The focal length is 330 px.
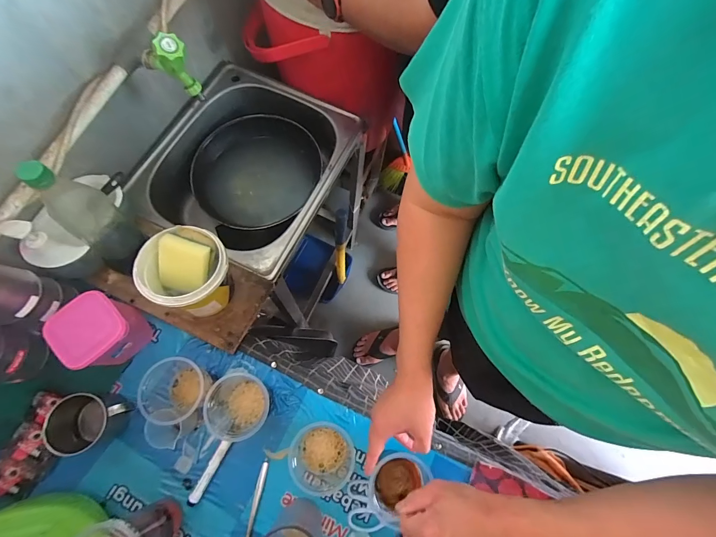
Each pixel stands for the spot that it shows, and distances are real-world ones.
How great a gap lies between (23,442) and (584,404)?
79.3cm

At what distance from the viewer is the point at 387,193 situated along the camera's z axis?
5.211 feet

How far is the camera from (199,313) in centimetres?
59.1

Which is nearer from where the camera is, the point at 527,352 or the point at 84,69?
the point at 527,352

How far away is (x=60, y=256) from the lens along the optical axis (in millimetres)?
556

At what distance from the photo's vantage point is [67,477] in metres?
0.52

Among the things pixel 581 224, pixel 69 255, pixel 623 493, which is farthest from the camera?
pixel 69 255

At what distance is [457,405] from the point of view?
125.9cm

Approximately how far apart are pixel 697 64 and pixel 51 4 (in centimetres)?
77.2

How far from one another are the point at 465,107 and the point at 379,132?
2.913ft

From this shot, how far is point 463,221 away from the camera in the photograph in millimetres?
374

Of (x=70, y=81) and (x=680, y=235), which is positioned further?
(x=70, y=81)

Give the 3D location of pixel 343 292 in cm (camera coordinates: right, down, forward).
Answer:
(-5.8, 9.9, 136.0)

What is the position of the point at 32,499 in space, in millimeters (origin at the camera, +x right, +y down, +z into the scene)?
(-492, 348, 500)

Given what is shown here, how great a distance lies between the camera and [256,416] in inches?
20.30

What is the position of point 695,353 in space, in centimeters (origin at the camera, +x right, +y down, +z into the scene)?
(18.6, 4.7, 18.3)

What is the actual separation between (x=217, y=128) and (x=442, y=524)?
916 millimetres

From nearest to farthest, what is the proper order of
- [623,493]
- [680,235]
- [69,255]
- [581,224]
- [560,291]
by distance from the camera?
[680,235]
[581,224]
[560,291]
[623,493]
[69,255]

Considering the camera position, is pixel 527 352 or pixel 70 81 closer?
pixel 527 352

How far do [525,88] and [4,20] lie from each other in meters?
0.68

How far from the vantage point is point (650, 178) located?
15.7cm

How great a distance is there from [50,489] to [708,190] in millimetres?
823

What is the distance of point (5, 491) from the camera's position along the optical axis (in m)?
0.52
